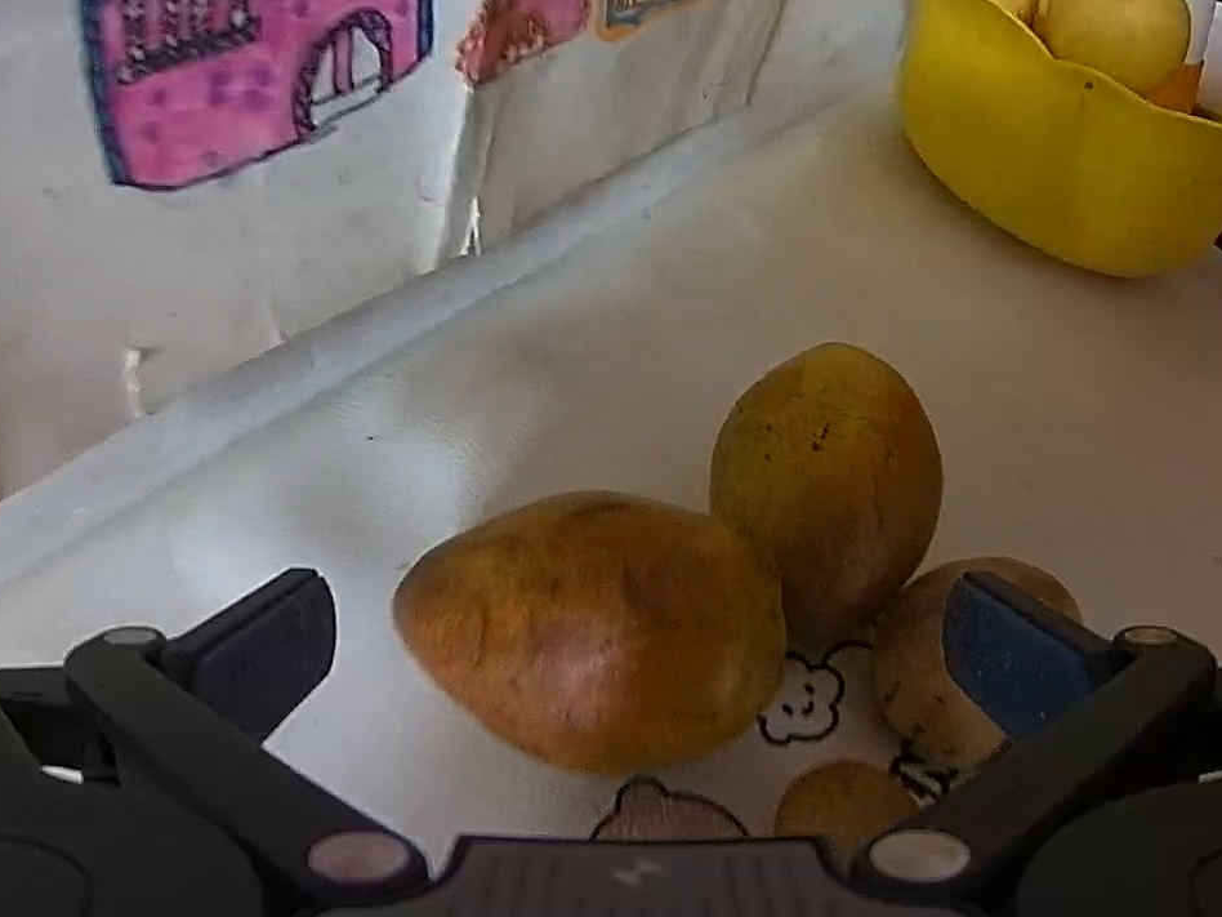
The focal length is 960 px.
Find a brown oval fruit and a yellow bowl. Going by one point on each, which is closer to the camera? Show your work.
Brown oval fruit: pixel (612, 632), depth: about 14.6 cm
Yellow bowl: pixel (1098, 177), depth: about 34.2 cm
Comparison: 14.6 < 34.2
Closer: brown oval fruit
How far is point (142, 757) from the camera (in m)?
0.071
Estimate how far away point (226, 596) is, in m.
0.178
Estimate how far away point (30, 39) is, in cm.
11.6
